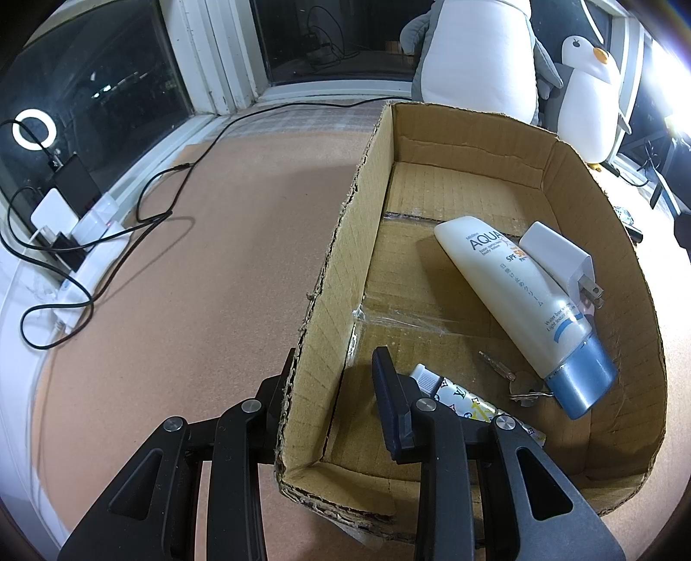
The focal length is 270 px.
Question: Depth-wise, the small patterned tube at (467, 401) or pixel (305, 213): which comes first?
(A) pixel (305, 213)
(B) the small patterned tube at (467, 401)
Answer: B

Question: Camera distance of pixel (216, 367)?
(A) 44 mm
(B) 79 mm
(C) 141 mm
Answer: C

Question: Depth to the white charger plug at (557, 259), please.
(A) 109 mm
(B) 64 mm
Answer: A

